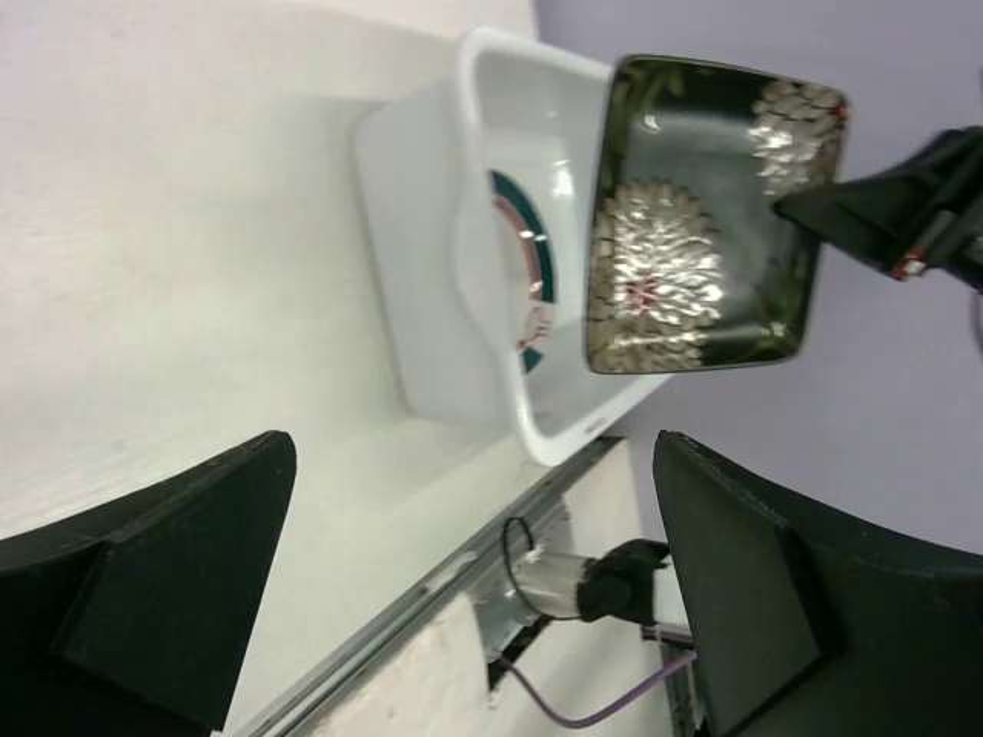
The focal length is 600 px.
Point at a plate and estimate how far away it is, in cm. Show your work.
Pixel: (701, 277)
Edges: (692, 369), (733, 68)
Size in the image = √((733 − 692)² + (369 − 68)²) = 304 px
Real size ≈ 19.0 cm
Distance = focal length × real size ÷ size in the image = 600 × 19.0 ÷ 304 = 37.5 cm
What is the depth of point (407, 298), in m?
0.475
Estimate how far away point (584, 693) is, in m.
0.780
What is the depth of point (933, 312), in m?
0.650
